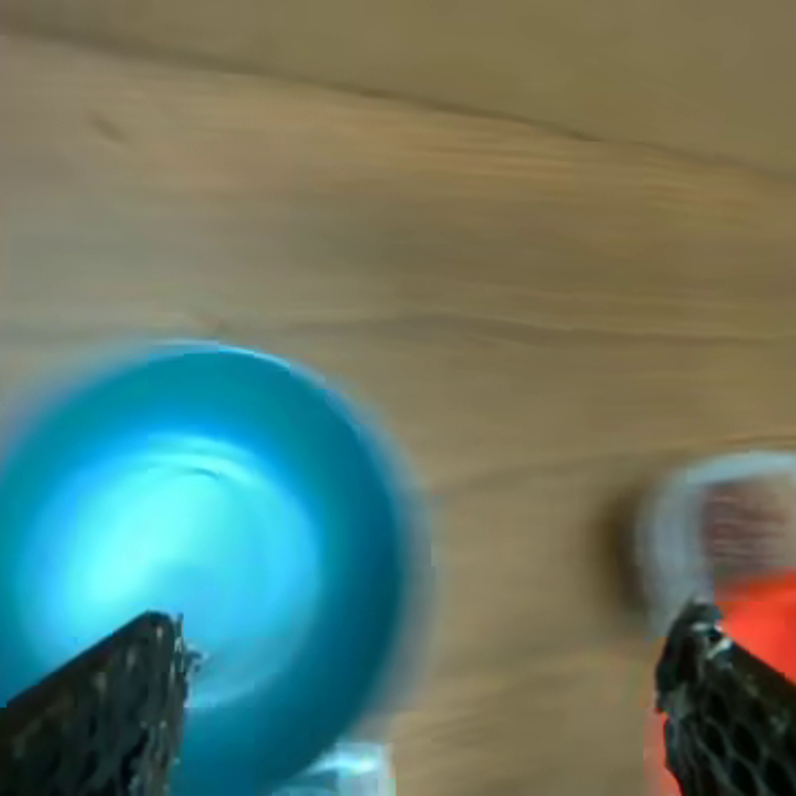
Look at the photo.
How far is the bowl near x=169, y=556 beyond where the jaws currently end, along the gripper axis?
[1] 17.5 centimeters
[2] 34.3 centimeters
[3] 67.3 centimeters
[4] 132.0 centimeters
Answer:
1
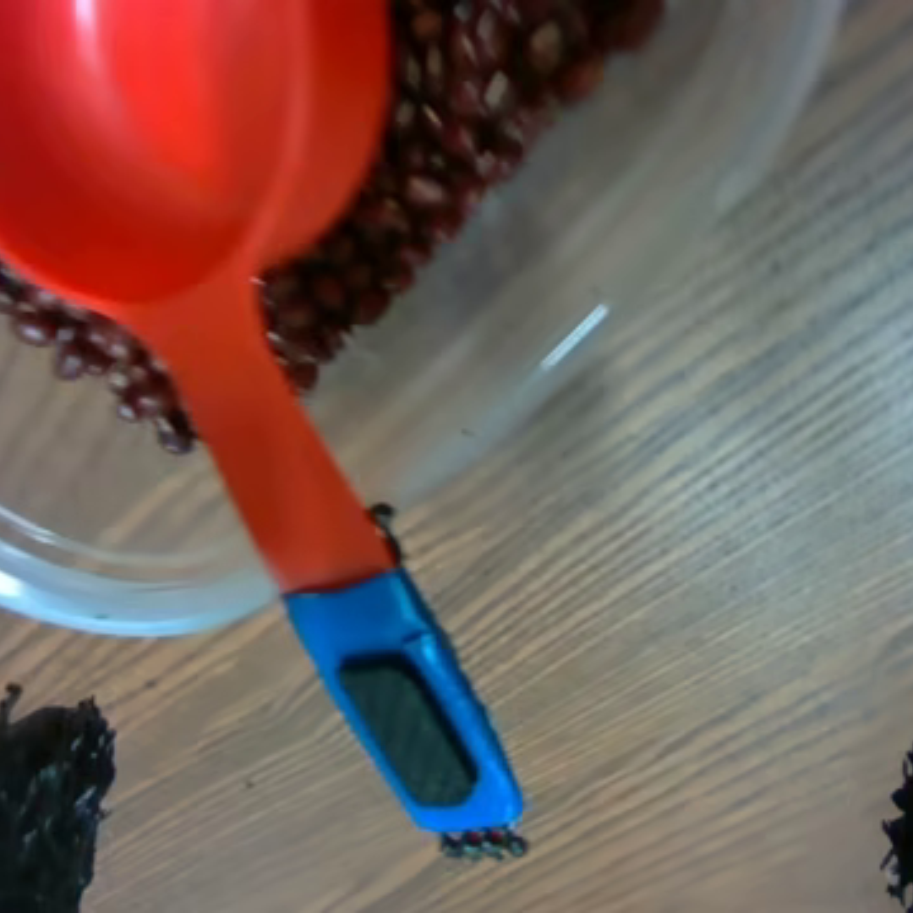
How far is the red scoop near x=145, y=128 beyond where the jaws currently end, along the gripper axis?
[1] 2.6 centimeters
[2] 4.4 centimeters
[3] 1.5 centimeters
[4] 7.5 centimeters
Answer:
2
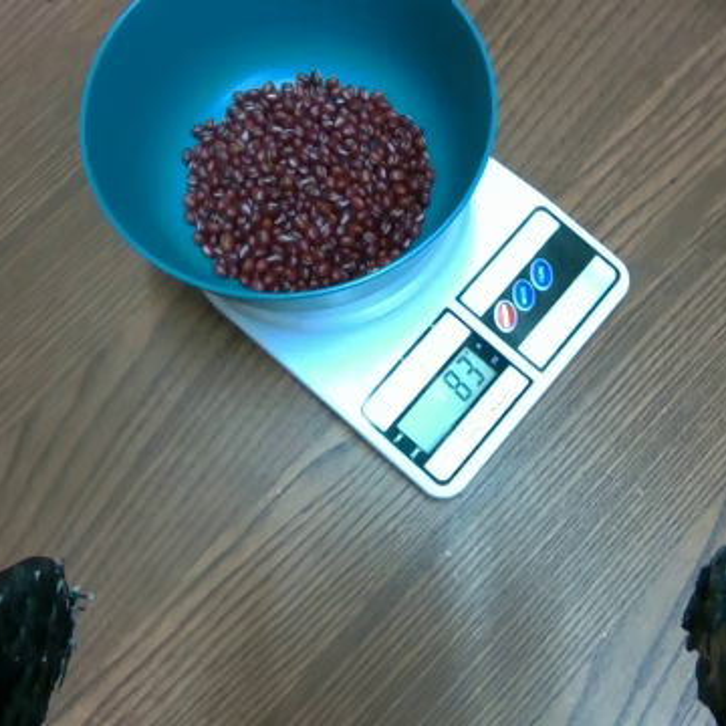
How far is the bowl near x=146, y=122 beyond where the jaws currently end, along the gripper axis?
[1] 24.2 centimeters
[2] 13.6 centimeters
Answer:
1
